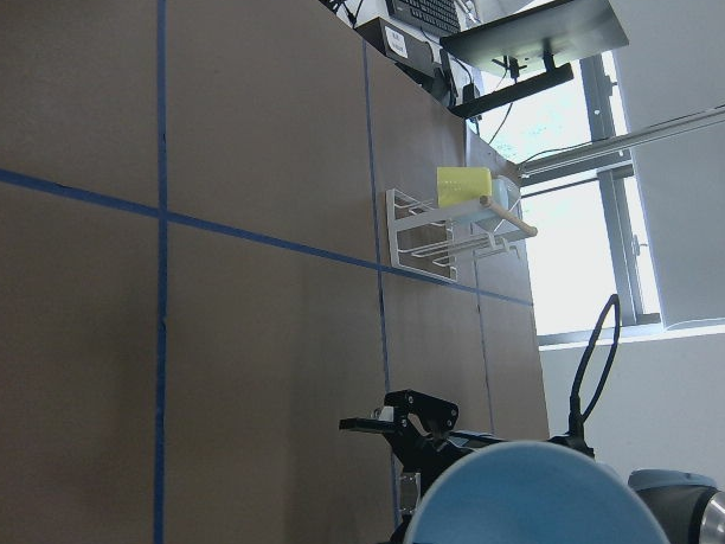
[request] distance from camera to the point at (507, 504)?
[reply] 236mm
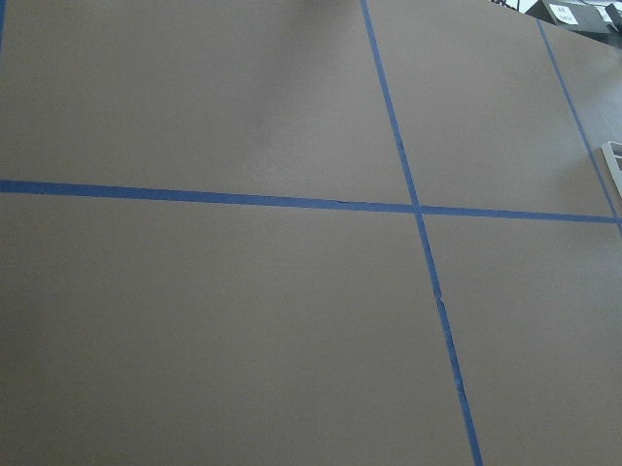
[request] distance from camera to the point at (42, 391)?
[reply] 292mm
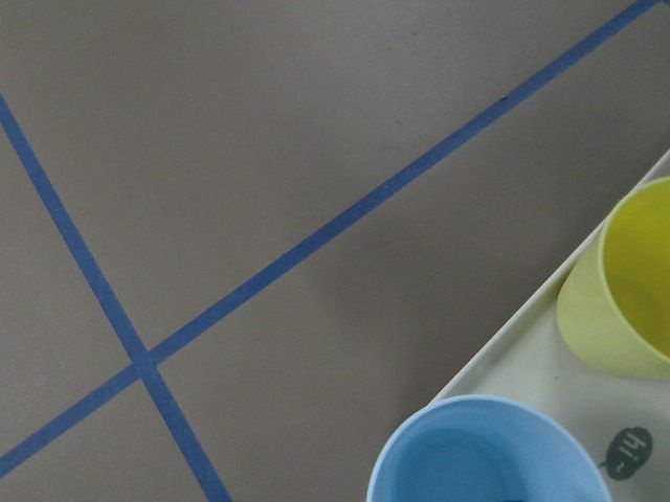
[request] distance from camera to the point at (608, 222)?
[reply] 180mm
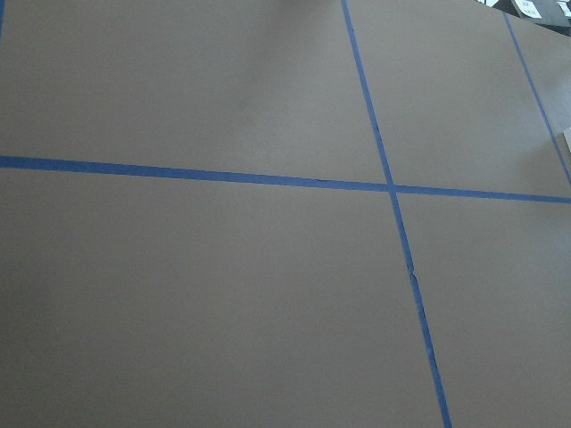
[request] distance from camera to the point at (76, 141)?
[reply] 347mm
